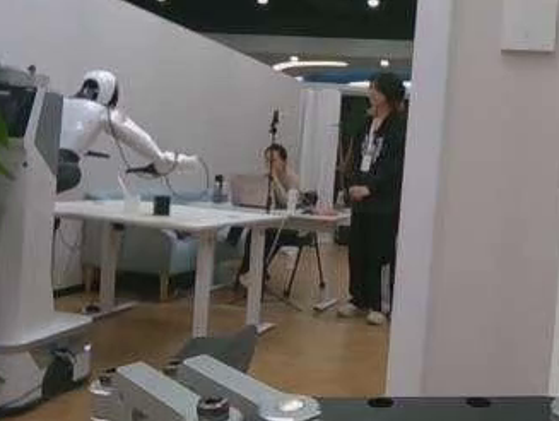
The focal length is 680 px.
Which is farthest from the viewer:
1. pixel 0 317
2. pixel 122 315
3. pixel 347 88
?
pixel 347 88

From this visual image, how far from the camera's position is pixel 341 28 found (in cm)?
632.7

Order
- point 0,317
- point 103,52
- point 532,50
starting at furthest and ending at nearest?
point 103,52 → point 0,317 → point 532,50

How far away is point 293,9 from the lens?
21.233ft

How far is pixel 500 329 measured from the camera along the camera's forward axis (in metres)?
1.044

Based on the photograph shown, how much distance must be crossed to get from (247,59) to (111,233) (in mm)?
2774

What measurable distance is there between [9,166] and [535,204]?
2.141 meters

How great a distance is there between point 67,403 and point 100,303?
143.0 centimetres

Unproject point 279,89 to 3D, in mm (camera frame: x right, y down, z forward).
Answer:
(6, -1219, 6779)

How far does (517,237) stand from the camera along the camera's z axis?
3.369 ft

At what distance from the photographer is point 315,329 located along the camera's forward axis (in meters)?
4.240

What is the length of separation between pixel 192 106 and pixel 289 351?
256.6 centimetres

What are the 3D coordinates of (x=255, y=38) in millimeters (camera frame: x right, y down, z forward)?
(-223, -1651, 6452)

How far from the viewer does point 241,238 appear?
513.0 cm

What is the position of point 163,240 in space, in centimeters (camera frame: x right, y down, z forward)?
(-74.4, 18.9, 453.6)

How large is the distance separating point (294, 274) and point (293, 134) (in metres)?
1.282

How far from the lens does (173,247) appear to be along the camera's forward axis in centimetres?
453.8

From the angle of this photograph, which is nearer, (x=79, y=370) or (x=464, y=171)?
(x=464, y=171)

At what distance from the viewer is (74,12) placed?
14.784 feet

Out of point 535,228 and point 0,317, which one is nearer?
point 535,228

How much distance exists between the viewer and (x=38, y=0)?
4.248m

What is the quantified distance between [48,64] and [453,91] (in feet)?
12.307

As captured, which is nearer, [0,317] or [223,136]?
[0,317]
